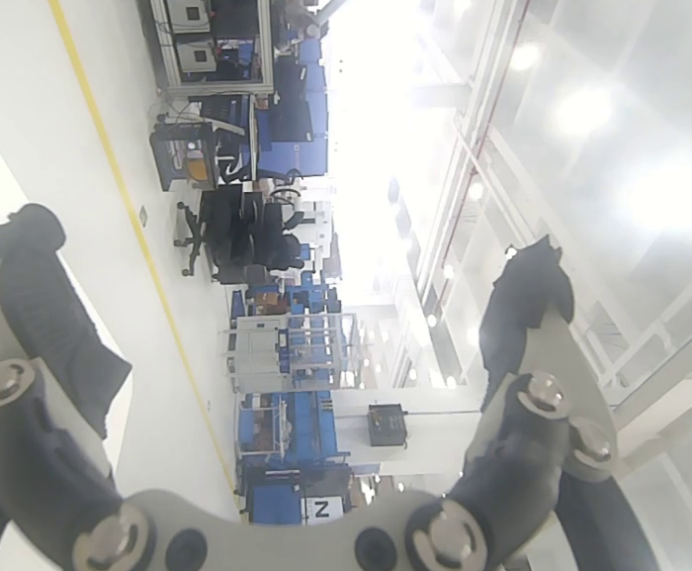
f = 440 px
estimated depth of pixel x=235, y=439:
6.3 m
estimated depth of pixel x=652, y=251:
4.8 m
estimated depth of pixel x=307, y=126:
3.2 m
estimated depth of pixel x=337, y=344:
6.8 m
